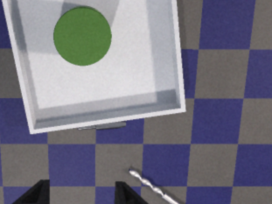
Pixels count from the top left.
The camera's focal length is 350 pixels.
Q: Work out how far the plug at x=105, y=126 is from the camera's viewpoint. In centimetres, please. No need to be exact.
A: Somewhere near 34 cm.
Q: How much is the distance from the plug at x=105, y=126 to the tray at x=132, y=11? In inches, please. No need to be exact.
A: About 4 in, straight-line.
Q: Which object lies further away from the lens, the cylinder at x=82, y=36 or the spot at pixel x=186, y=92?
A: It's the spot at pixel x=186, y=92.
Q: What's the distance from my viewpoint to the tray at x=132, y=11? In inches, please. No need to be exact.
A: The depth is 12 in.
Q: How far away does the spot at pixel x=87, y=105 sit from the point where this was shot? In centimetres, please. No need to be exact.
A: The spot at pixel x=87, y=105 sits about 33 cm away.
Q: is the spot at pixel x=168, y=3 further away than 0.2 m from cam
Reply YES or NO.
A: YES
